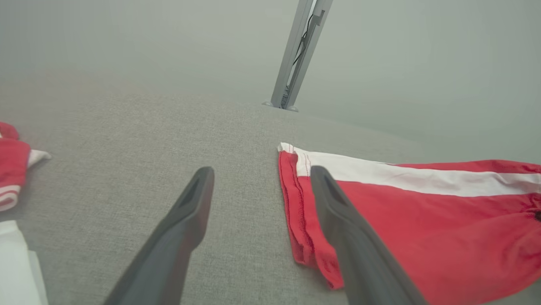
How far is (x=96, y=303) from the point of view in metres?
0.14

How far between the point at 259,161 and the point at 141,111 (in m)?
0.17

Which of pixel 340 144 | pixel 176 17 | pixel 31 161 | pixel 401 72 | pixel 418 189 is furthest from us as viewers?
pixel 401 72

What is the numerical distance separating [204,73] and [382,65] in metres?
0.48

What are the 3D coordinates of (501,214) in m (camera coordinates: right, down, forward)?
(0.247, 0.067, 0.259)

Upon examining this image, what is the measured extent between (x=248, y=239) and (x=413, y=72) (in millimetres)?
672

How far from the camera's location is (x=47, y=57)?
604mm

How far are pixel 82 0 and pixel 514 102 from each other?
1.19m

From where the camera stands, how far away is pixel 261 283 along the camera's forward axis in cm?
17.7

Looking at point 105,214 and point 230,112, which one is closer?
point 105,214

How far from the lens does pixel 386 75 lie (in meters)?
0.66

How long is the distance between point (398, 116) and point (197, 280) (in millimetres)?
741

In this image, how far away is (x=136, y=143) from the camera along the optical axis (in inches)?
9.92

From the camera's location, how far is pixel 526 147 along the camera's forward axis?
79.4 centimetres

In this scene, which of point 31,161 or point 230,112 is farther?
point 230,112

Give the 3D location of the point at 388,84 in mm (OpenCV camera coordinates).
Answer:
(327, -190, 674)

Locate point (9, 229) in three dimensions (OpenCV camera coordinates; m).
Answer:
(-0.170, 0.050, 0.149)

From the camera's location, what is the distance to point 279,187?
0.25m

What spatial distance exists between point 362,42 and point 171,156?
56.5 centimetres

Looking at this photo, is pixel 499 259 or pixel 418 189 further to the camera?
pixel 418 189

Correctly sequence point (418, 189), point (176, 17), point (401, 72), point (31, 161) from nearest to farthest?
1. point (31, 161)
2. point (418, 189)
3. point (176, 17)
4. point (401, 72)

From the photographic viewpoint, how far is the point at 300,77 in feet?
2.18

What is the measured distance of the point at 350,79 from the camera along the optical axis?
667 millimetres
